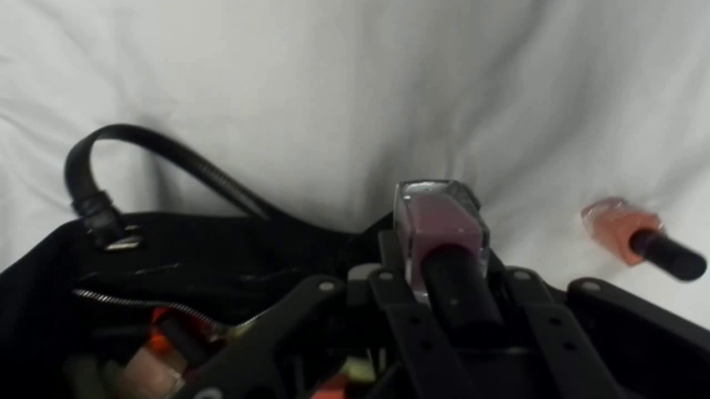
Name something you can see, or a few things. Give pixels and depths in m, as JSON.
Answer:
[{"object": "purple bottle", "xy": [444, 219], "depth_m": 0.140}]

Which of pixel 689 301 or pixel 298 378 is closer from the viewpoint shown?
pixel 298 378

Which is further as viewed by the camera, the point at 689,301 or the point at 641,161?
the point at 689,301

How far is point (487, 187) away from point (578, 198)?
0.062 metres

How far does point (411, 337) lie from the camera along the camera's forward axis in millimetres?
91

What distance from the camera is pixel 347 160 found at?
0.925 ft

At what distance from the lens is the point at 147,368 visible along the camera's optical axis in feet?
0.901

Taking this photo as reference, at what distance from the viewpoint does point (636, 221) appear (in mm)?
241

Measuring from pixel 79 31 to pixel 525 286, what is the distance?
304 mm

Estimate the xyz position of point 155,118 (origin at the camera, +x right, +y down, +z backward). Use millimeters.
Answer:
(-138, -57, -280)

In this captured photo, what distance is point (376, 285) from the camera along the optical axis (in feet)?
0.400

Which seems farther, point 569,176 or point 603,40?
point 569,176

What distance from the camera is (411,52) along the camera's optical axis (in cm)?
25.8

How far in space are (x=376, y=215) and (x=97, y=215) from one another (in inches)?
6.67

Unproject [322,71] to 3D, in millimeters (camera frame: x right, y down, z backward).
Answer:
(-22, -85, -265)

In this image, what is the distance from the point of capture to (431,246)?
13.3 cm

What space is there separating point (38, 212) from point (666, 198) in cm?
44.6

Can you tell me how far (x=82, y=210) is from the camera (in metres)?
0.211
